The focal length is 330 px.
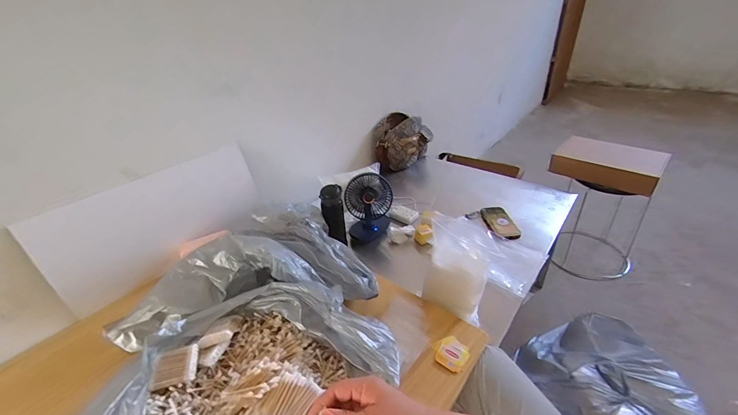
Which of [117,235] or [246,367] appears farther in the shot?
[117,235]

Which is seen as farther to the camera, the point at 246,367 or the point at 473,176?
the point at 473,176

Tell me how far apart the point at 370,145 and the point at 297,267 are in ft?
2.976

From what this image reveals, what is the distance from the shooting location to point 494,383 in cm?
63.7

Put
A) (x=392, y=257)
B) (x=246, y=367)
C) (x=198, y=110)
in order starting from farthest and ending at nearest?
(x=392, y=257) → (x=198, y=110) → (x=246, y=367)

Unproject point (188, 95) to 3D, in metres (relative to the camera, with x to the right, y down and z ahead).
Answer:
(-0.472, -0.292, 0.869)

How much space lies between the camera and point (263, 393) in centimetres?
46.5

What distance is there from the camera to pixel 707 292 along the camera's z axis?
139.0 cm

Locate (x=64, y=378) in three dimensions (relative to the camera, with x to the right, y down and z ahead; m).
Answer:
(-0.647, 0.363, 0.705)

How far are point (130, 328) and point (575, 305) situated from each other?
1552mm

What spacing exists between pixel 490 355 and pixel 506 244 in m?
0.414

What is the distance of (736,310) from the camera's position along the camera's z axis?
1.325m

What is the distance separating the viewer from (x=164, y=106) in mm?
857

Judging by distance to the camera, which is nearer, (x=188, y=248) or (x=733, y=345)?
(x=188, y=248)

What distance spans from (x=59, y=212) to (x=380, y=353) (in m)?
0.772

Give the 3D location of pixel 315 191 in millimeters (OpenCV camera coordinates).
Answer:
(-185, -54, 1138)

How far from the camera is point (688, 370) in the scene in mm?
1185

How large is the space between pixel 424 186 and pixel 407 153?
0.172 meters

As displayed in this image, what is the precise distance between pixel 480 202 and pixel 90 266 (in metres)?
1.295

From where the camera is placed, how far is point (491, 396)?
621 millimetres

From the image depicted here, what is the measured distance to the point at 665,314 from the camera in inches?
52.65

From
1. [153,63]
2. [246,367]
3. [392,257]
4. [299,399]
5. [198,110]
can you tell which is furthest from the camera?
[392,257]

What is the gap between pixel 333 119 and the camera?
146.2 centimetres
